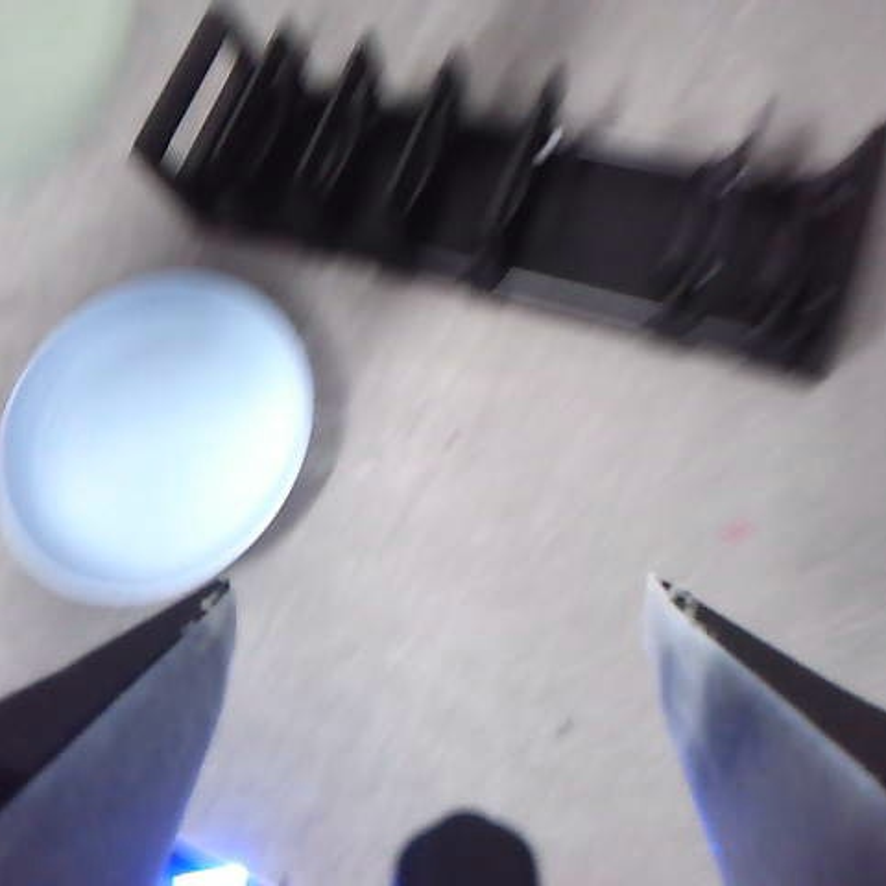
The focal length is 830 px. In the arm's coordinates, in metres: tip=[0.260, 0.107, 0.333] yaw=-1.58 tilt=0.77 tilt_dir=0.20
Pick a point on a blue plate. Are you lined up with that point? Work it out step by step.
Blue plate: pixel (155, 432)
Going straight down, the gripper lands at: (572, 731)
Gap right in the picture ≈ -0.246 m
Gap up in the picture ≈ 0.172 m
Picture right, in the arm's axes = (cos(yaw), sin(yaw)) = (cos(-1.58), sin(-1.58)) = (-0.009, -1.000)
Picture up, in the arm's axes = (-sin(yaw), cos(yaw)) = (1.000, -0.009)
Move = gap right × picture right + gap up × picture up = -0.246 × (-0.009, -1.000) + 0.172 × (1.000, -0.009) = (0.174, 0.244) m
New position = tip + move = (0.260, 0.107) + (0.174, 0.244) = (0.434, 0.351) m
Length of the move = √(0.174² + 0.244²) = 0.300 m
Lined up (within 0.02 m)? 0.300 ≥ 0.02, so no
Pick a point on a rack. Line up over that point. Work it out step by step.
Rack: pixel (536, 203)
Going straight down, the gripper lands at: (572, 731)
Gap right in the picture ≈ -0.008 m
Gap up in the picture ≈ 0.297 m
Picture right, in the arm's axes = (cos(yaw), sin(yaw)) = (cos(-1.58), sin(-1.58)) = (-0.009, -1.000)
Picture up, in the arm's axes = (-sin(yaw), cos(yaw)) = (1.000, -0.009)
Move = gap right × picture right + gap up × picture up = -0.008 × (-0.009, -1.000) + 0.297 × (1.000, -0.009) = (0.297, 0.005) m
New position = tip + move = (0.260, 0.107) + (0.297, 0.005) = (0.557, 0.112) m
Length of the move = √(0.297² + 0.005²) = 0.297 m
Lined up to begin with (within 0.02 m)? 0.297 ≥ 0.02, so no
